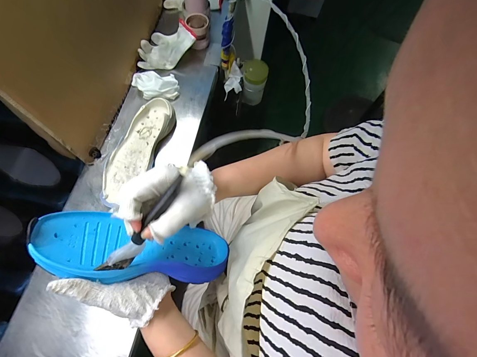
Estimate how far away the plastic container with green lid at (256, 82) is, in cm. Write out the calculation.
Edge pixels: (254, 58), (254, 105)
Real span: about 14.8 cm
Apparent span = 105 - 58 = 47 px
Focal length: about 250 px
Depth = focal length * real span / apparent span = 250 * 14.8 / 47 = 78.7 cm
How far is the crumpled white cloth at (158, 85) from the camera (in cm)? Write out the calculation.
Edge pixels: (131, 85), (179, 86)
Real span: about 12.5 cm
Apparent span = sqrt((179 - 131)^2 + (86 - 85)^2) = 48 px
Depth = focal length * real span / apparent span = 250 * 12.5 / 48 = 65.1 cm
